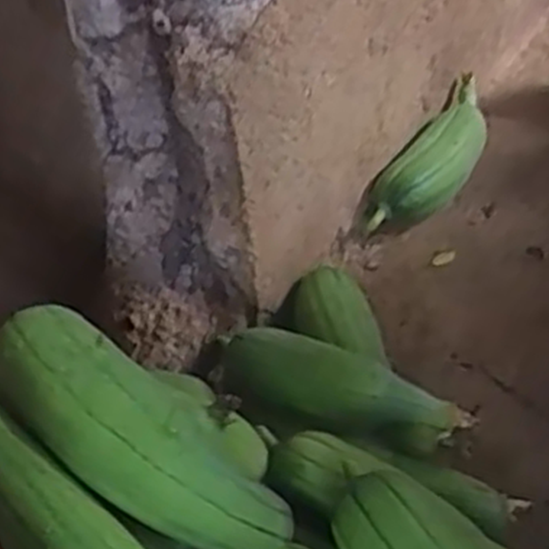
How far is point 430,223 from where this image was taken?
0.806 meters

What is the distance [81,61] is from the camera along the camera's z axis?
601 millimetres

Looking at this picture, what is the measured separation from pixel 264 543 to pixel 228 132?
0.268m

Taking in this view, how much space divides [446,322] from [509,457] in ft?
0.522

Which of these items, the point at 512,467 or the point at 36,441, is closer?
the point at 36,441

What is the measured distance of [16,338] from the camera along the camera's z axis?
1.448ft

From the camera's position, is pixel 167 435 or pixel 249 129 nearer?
pixel 167 435

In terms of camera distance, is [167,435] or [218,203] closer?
[167,435]

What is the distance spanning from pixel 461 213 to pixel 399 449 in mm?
330

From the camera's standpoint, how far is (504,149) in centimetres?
91.9

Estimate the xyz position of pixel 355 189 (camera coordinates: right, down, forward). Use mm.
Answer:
(68, -70, 767)

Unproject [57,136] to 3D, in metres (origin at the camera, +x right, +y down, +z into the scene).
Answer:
(-0.153, -0.096, 0.648)

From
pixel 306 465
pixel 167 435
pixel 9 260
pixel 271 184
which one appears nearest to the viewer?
pixel 167 435

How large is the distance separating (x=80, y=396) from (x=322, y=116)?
1.126ft

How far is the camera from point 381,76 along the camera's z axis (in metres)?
0.772

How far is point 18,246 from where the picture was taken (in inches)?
28.48

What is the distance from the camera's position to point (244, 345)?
2.015 feet

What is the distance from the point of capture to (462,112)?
0.878m

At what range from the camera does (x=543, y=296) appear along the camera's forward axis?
0.734 m

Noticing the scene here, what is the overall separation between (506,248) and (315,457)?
35.4 cm

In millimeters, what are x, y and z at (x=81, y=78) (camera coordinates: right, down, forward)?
(-126, -127, 607)

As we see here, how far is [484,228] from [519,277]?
0.231ft

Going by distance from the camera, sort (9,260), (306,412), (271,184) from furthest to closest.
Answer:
(9,260), (271,184), (306,412)
